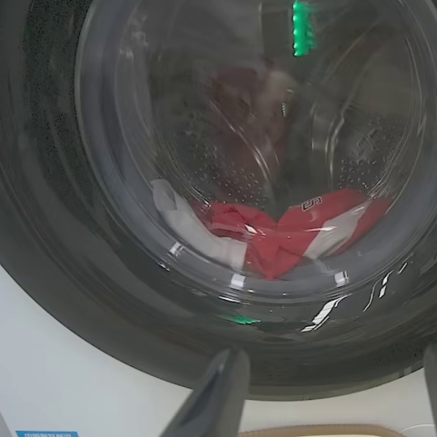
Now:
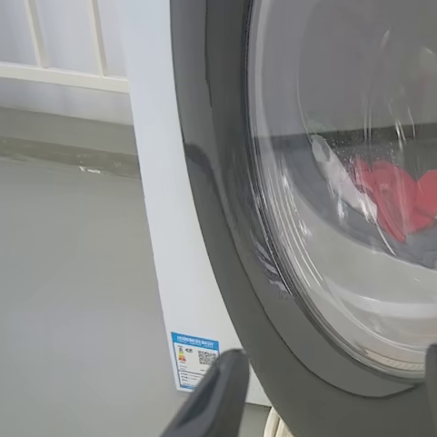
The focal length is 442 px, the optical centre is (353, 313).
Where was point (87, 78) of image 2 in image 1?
out of view
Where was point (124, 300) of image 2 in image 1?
out of view
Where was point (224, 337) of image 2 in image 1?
[82, 423]
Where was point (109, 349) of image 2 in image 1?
out of view
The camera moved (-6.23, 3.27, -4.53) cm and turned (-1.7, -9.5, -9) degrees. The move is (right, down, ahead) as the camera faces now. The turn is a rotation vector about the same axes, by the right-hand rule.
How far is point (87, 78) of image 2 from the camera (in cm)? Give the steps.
In image 1: out of view, so can't triangulate
Estimated depth ≈ 100.3 cm
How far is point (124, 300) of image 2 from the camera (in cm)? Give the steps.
In image 1: out of view, so can't triangulate
Estimated depth ≈ 74.9 cm
